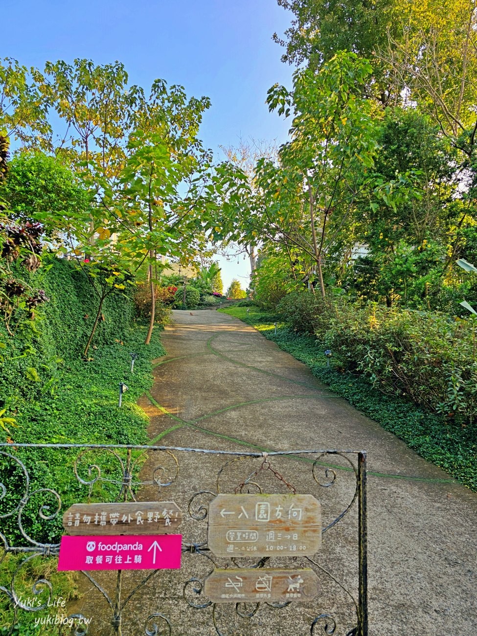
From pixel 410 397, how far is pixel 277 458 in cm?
248

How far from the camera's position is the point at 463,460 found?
360 cm

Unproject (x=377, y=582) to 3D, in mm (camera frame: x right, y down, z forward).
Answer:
(862, 1640, 2168)

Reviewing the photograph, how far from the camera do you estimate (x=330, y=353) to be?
6.71m

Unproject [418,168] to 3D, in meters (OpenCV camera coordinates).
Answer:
(4.67, -3.89, 9.08)

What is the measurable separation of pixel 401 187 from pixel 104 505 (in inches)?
290

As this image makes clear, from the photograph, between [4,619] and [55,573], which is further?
[55,573]

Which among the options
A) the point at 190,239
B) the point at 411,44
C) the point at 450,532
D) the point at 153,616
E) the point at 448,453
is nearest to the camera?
the point at 153,616

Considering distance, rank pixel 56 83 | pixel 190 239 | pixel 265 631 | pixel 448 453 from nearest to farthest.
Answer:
1. pixel 265 631
2. pixel 448 453
3. pixel 190 239
4. pixel 56 83

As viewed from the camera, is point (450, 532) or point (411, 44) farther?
point (411, 44)

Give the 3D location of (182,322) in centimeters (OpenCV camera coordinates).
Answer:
(-207, 17, 1295)

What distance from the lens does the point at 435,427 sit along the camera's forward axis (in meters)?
4.22

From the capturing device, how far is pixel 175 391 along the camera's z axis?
5.64 m

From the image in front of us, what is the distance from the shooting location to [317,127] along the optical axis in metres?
7.72

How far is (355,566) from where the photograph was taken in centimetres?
230

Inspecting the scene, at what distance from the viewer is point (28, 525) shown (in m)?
2.24

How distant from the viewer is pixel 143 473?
129 inches

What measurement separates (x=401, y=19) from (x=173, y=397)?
42.5 ft

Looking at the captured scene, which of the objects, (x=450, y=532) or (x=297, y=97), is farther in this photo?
(x=297, y=97)

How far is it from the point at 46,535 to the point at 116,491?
619 millimetres

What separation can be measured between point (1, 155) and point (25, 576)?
3.04 m

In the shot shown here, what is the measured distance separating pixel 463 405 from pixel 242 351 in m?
5.43

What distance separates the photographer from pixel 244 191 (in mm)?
8266
